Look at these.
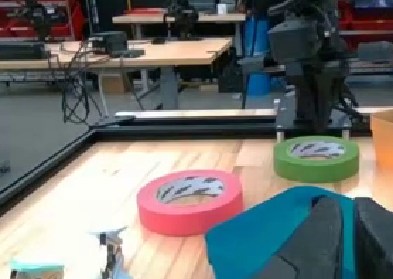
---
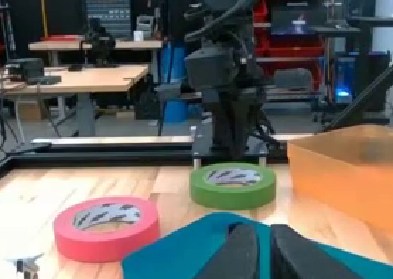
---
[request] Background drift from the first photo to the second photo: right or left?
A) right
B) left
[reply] B
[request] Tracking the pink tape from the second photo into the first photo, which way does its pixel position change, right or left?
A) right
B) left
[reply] A
